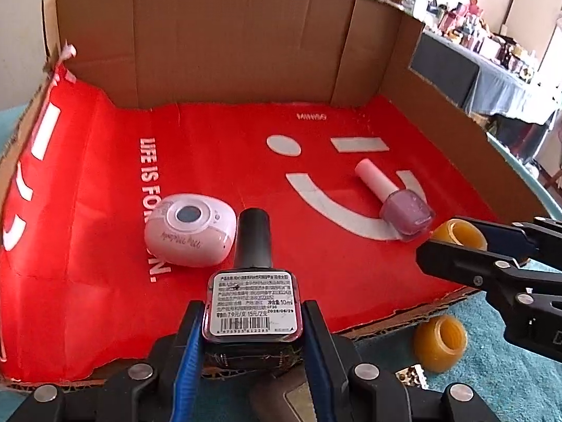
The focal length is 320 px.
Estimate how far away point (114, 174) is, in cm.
22.6
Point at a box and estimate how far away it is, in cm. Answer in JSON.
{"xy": [156, 39], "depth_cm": 24.7}
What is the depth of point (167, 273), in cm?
18.1
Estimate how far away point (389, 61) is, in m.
0.32
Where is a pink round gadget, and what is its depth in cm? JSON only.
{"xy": [191, 230], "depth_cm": 17.2}
